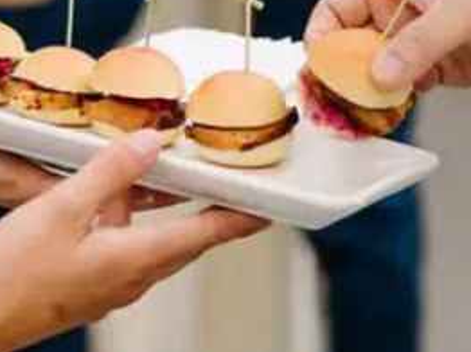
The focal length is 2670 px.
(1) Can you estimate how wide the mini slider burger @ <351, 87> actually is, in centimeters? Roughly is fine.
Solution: Approximately 5 centimeters.
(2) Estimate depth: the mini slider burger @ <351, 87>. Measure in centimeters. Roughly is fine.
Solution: Approximately 124 centimeters.
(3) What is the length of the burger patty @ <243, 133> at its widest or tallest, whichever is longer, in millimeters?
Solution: Approximately 49 millimeters.
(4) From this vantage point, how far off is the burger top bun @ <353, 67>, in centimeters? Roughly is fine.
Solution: Approximately 125 centimeters.
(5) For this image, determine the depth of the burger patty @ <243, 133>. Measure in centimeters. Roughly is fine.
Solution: Approximately 121 centimeters.
